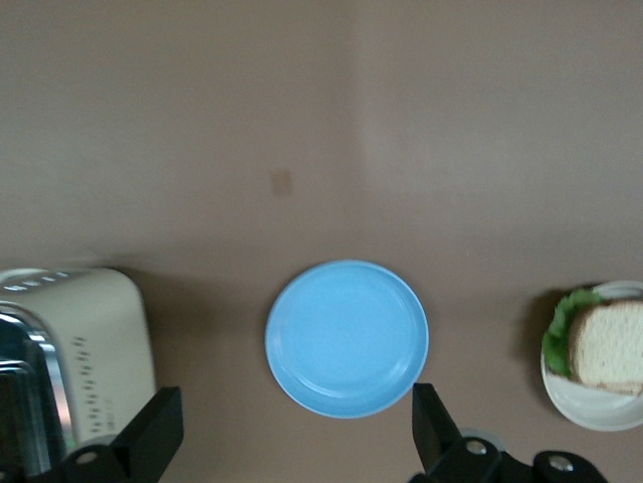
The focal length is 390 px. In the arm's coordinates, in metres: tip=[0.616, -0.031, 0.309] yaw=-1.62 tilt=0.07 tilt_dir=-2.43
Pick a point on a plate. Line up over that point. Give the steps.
Plate: at (347, 331)
Where the gripper would land: (303, 260)
Gap right in the picture ≈ 0.052 m
Gap up in the picture ≈ -0.092 m
Picture right, in the arm's axes = (cos(yaw), sin(yaw)) = (cos(-1.62), sin(-1.62)) = (-0.049, -0.999)
Picture up, in the arm's axes = (-sin(yaw), cos(yaw)) = (0.999, -0.049)
Move = gap right * picture right + gap up * picture up = 0.052 * (-0.049, -0.999) + (-0.092) * (0.999, -0.049) = (-0.094, -0.047) m
Goal = tip + move = (0.616, -0.031) + (-0.094, -0.047) = (0.522, -0.078) m
Distance to move = sqrt((-0.094)^2 + (-0.047)^2) = 0.105 m
Already lined up (within 0.02 m)? 0.105 >= 0.02, so no
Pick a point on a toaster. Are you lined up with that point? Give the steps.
Toaster: at (76, 369)
Where the gripper would land: (303, 260)
Gap right in the picture ≈ -0.190 m
Gap up in the picture ≈ -0.058 m
Picture right, in the arm's axes = (cos(yaw), sin(yaw)) = (cos(-1.62), sin(-1.62)) = (-0.049, -0.999)
Picture up, in the arm's axes = (-sin(yaw), cos(yaw)) = (0.999, -0.049)
Move = gap right * picture right + gap up * picture up = -0.190 * (-0.049, -0.999) + (-0.058) * (0.999, -0.049) = (-0.049, 0.193) m
Goal = tip + move = (0.616, -0.031) + (-0.049, 0.193) = (0.567, 0.162) m
Distance to move = sqrt((-0.049)^2 + 0.193^2) = 0.199 m
Lined up (within 0.02 m)? 0.199 >= 0.02, so no
